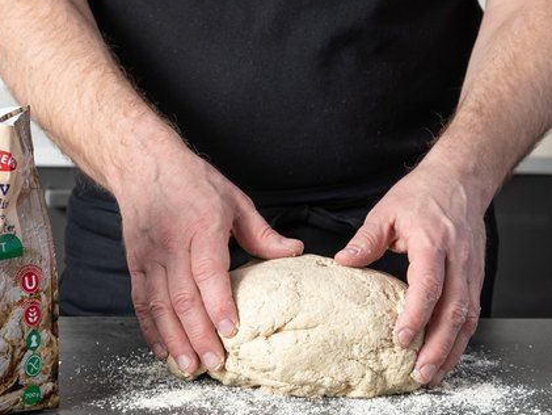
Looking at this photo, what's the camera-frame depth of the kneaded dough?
1.5 m.
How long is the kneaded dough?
0.2 m.
